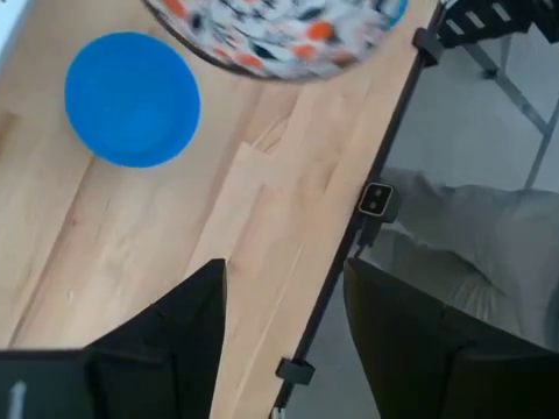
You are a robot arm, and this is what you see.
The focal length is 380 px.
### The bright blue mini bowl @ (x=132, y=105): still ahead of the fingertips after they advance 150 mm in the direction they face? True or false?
true

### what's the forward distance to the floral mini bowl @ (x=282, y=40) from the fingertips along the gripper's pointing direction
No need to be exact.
approx. 100 mm

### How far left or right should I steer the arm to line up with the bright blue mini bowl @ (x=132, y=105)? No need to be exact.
left: 134 mm

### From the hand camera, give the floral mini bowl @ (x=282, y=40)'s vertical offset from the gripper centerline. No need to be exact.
up: 72 mm

